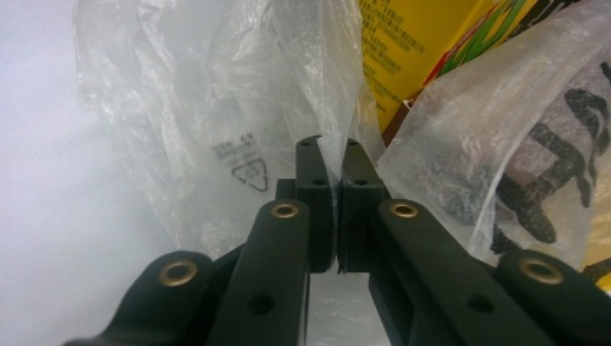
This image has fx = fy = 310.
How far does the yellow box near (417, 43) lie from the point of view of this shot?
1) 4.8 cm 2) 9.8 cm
2
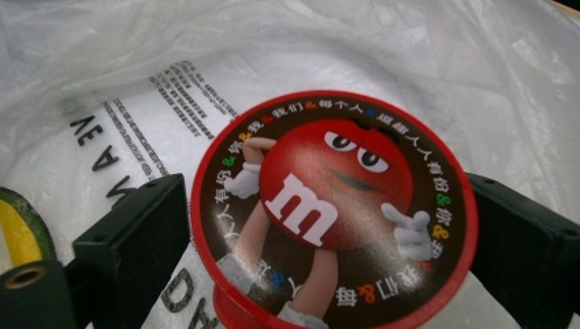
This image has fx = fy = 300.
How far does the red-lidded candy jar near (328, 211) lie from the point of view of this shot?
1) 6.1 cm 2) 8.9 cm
1
